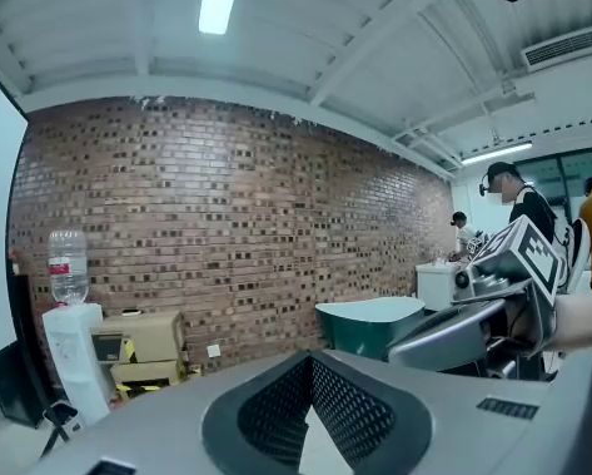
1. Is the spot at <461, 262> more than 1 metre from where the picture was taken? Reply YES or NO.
YES
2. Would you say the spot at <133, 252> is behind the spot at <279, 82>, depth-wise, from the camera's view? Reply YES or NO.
NO
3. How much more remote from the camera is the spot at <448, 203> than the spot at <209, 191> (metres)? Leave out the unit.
2.10
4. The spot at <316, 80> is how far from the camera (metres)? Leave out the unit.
1.77
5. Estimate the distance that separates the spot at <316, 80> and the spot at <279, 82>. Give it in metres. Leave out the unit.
0.39
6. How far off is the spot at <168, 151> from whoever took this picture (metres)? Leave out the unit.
1.27
